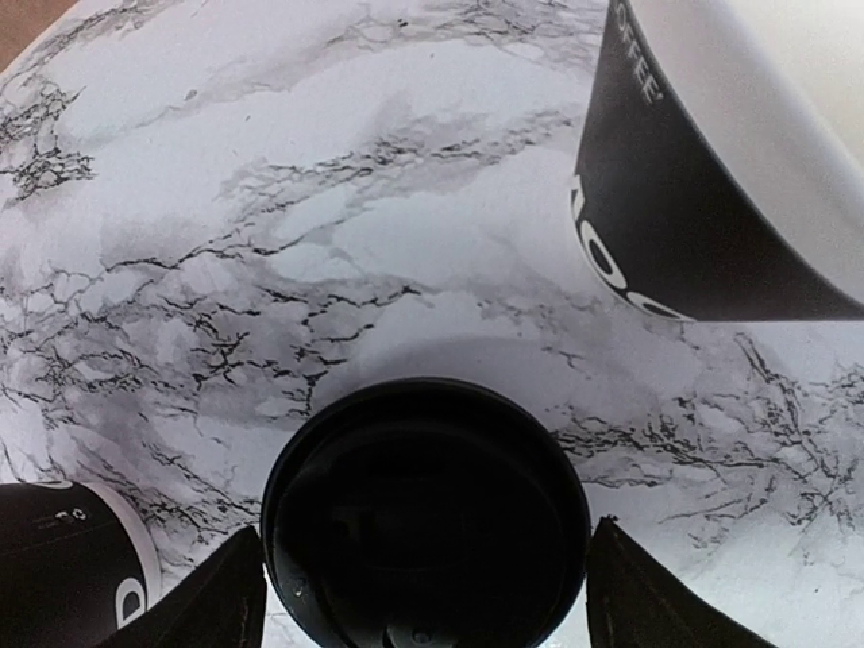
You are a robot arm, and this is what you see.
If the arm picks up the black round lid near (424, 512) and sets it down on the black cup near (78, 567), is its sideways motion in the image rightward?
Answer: no
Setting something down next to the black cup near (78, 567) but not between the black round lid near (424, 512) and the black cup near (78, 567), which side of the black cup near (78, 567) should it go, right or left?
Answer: left
